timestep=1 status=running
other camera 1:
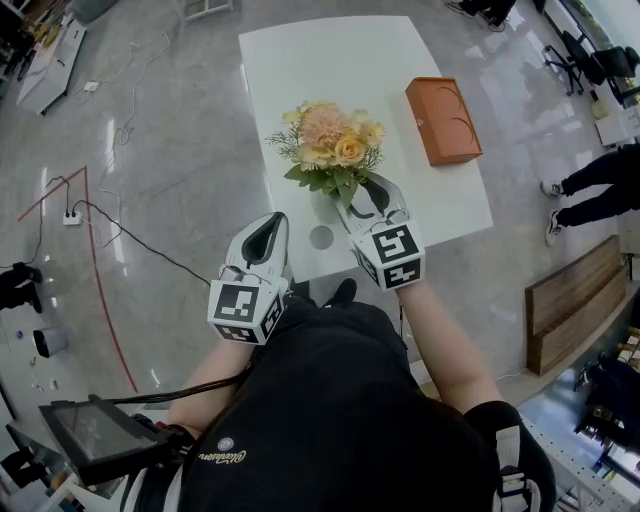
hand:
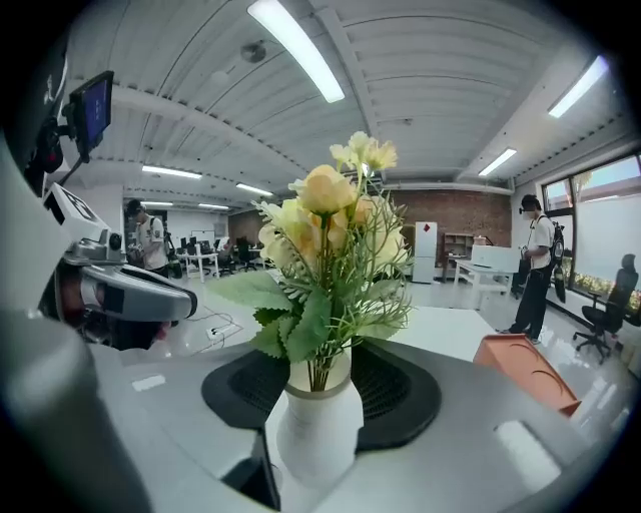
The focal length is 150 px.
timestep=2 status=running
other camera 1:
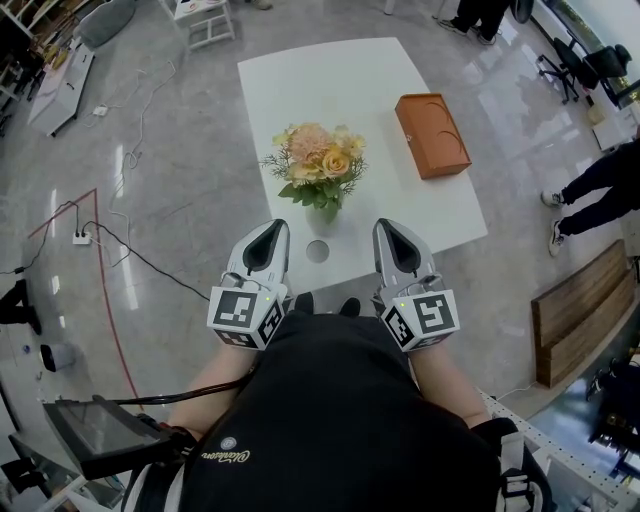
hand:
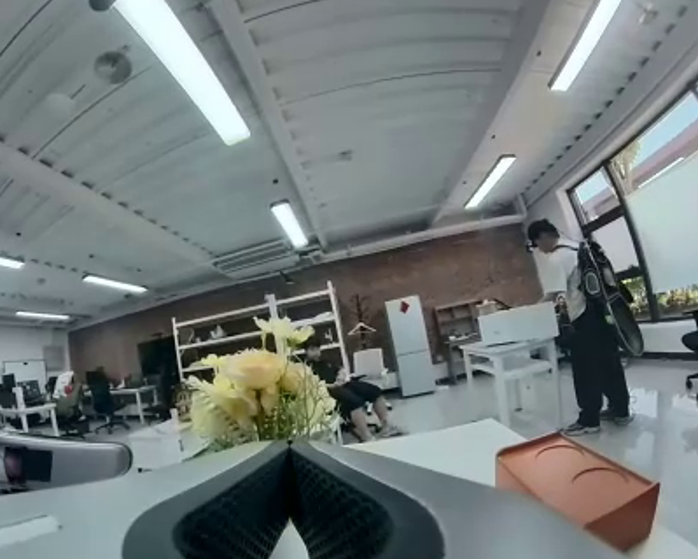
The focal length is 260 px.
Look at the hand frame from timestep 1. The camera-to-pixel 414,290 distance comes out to 9.5 feet.
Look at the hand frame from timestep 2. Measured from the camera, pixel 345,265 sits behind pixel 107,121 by 10.9 feet.
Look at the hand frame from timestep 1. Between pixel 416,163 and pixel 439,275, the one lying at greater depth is pixel 439,275.
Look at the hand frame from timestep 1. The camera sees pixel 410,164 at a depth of 9.2 feet.
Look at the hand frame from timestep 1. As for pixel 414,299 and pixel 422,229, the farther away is pixel 422,229.
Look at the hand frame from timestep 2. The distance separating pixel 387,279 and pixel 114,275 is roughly 15.1 feet.
